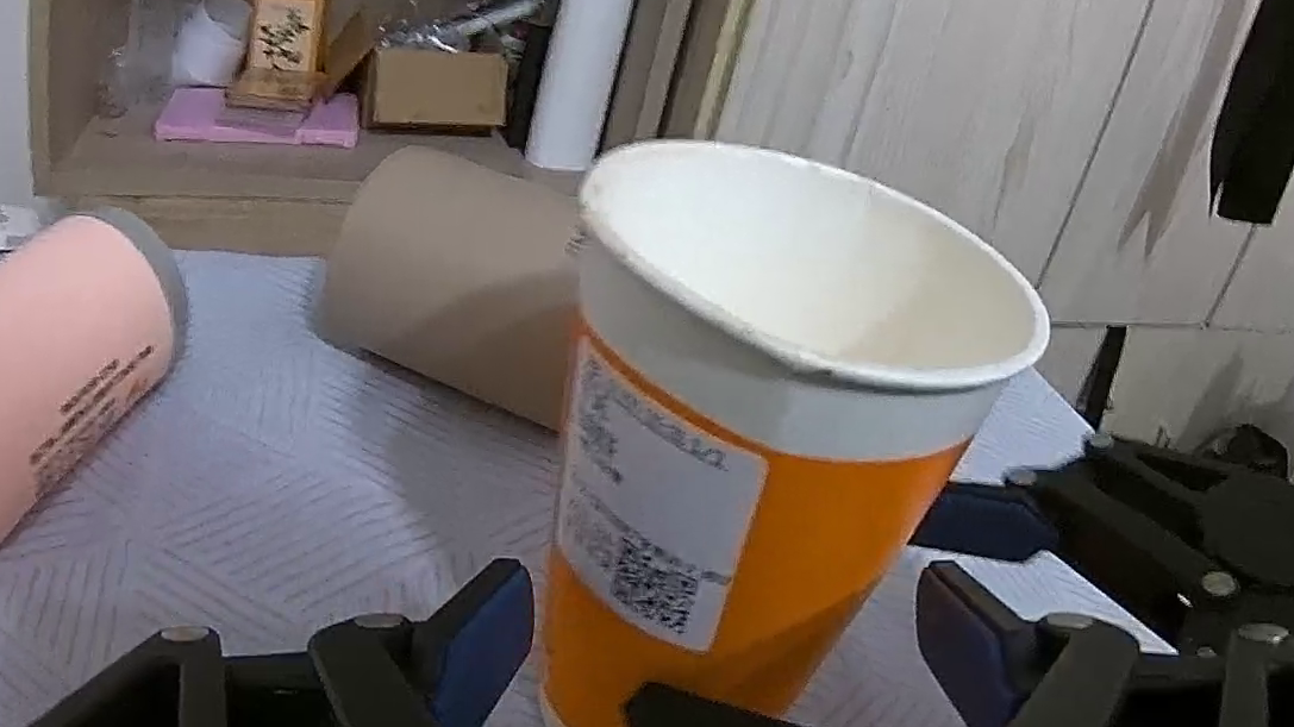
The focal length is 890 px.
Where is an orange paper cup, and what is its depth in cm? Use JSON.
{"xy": [794, 357], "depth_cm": 11.5}
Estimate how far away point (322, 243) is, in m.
0.589
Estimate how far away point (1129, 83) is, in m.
0.735
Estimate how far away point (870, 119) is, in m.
0.667
